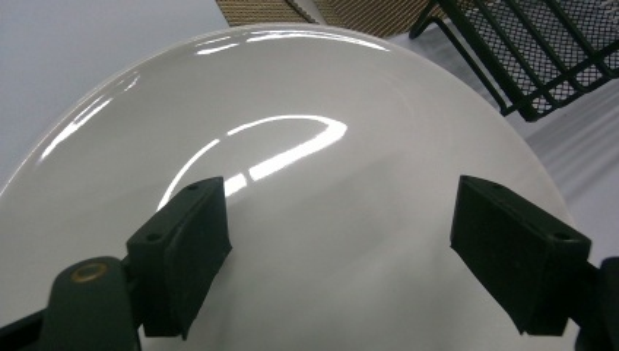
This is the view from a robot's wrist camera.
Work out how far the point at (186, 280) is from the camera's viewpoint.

69 mm, roughly.

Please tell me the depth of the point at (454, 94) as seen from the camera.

Approximately 138 mm.

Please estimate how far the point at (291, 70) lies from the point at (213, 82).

Around 32 mm, point to point.

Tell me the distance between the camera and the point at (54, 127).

Looks like 101 mm.

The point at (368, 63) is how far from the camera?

Estimated at 138 mm.

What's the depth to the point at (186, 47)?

Approximately 120 mm.

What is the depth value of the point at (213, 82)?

It's about 126 mm away.

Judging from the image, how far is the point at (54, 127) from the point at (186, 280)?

About 75 mm, straight-line.

